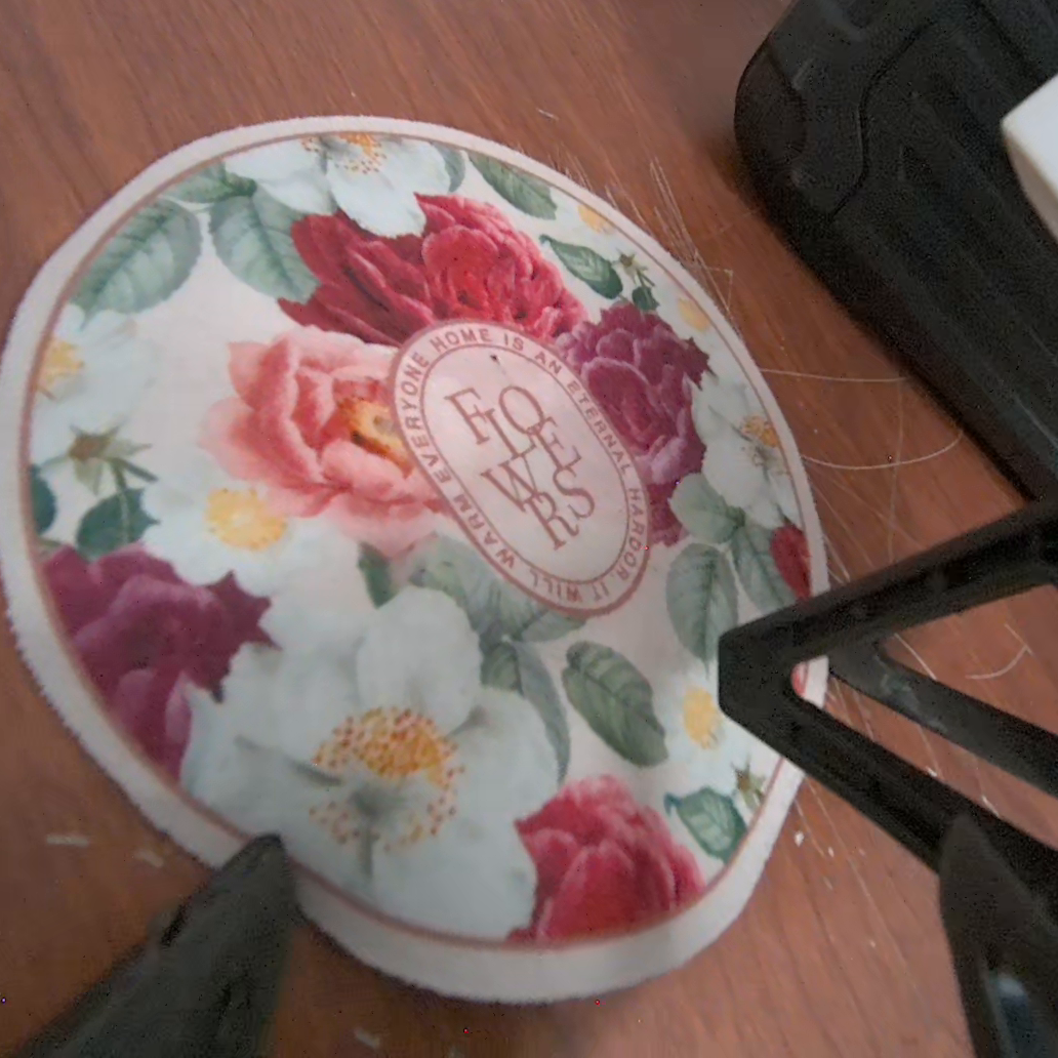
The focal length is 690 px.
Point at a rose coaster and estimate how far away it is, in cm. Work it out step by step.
Location: (401, 504)
Edges: (28, 296), (799, 777)
Size in the image = √((799 − 28)² + (777 − 296)²) = 909 px
Real size ≈ 17.2 cm
Depth = focal length × real size ÷ size in the image = 690 × 17.2 ÷ 909 = 13.1 cm
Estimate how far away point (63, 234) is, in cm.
12.0
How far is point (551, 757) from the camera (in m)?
0.128
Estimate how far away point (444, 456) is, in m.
0.142
